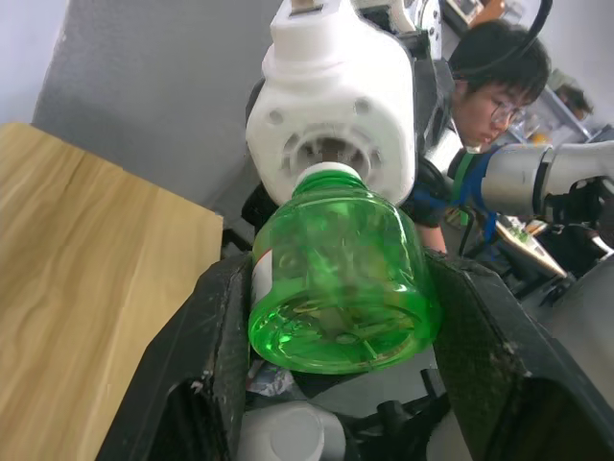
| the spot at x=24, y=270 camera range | 348 mm. |
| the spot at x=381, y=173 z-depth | 122 mm. |
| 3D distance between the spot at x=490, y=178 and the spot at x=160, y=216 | 395 mm. |
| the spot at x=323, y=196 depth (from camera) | 87 mm. |
